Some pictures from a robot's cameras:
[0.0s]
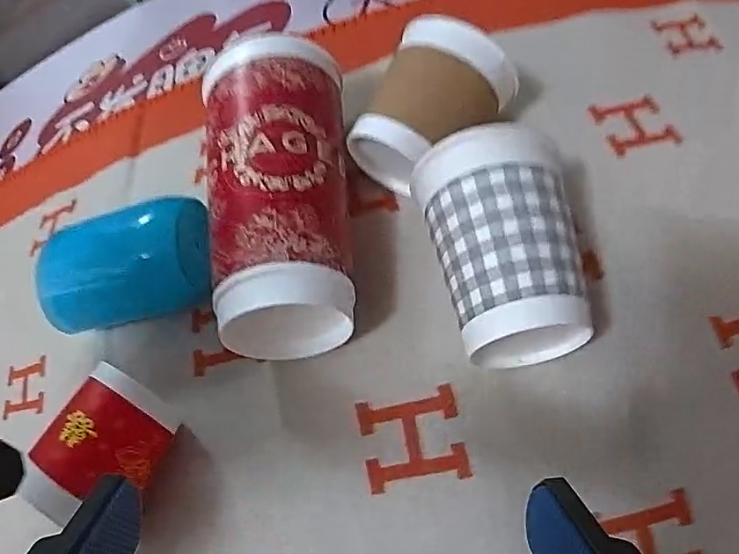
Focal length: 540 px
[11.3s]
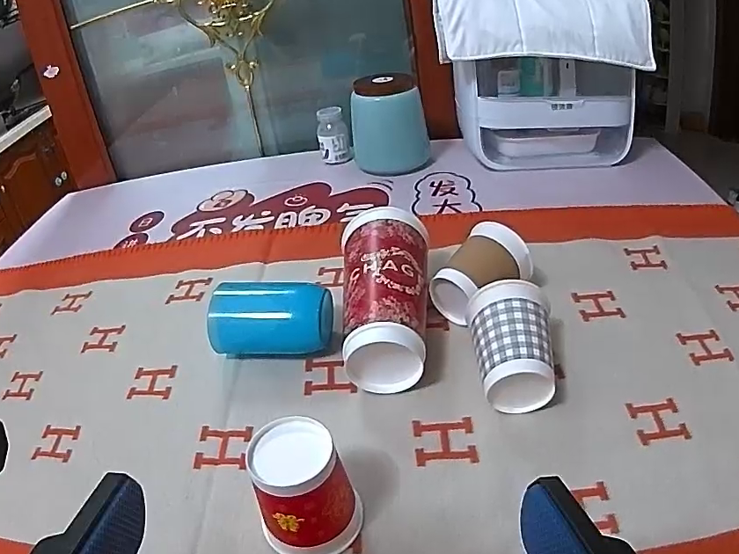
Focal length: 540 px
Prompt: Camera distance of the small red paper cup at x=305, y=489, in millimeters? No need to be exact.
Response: I'd say 304 millimetres.

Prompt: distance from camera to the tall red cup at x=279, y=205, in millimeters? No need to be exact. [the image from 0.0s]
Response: 235 millimetres or so.

